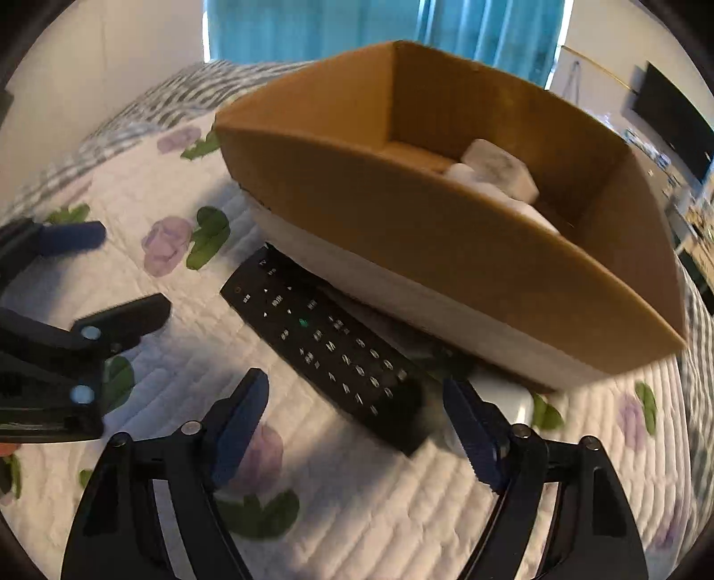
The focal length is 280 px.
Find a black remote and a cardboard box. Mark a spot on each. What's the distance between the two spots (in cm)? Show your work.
Black remote: pixel (365, 377), depth ≈ 13.6 cm
Cardboard box: pixel (340, 150), depth ≈ 7.2 cm
Gap across the image ≈ 8.4 cm
Depth gap = 13.6 − 7.2 = 6.4 cm
Straight-line distance = √(gap across the image² + depth gap²) = √(8.4² + 6.4²) = 10.6 cm
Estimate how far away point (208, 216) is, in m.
0.17
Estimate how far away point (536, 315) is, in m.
0.09
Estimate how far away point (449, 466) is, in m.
0.12
